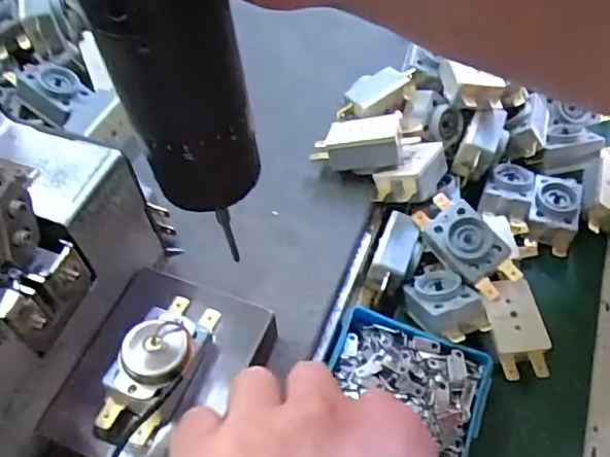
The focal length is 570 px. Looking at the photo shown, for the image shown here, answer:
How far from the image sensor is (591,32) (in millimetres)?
195

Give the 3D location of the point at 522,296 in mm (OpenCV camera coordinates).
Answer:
(108, 34, 285)

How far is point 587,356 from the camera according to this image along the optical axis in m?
0.292

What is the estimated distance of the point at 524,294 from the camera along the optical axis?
286 millimetres

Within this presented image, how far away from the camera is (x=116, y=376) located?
218 mm

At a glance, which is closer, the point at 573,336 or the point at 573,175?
the point at 573,336

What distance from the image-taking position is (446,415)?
0.254m

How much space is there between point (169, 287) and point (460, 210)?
0.489ft

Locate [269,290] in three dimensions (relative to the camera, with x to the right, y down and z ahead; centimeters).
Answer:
(-1.7, 3.0, 28.0)

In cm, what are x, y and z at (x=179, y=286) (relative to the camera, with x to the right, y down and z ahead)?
(-5.6, 2.6, 25.4)

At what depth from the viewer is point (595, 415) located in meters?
0.272

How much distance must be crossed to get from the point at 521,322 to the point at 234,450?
0.173m

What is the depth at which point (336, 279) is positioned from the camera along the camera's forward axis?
0.285 m

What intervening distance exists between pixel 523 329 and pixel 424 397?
62 millimetres

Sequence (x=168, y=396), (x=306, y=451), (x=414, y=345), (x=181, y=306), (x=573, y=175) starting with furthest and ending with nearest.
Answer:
(x=573, y=175)
(x=414, y=345)
(x=181, y=306)
(x=168, y=396)
(x=306, y=451)

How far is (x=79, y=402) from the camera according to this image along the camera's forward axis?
22.7 cm

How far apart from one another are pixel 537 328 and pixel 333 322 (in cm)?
9.9

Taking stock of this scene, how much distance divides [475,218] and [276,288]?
105 millimetres

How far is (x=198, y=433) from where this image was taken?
0.176 meters

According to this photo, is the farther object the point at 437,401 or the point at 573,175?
the point at 573,175

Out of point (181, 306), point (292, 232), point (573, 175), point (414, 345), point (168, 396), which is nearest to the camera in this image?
point (168, 396)

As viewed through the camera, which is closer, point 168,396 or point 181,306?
point 168,396

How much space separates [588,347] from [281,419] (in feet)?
0.648
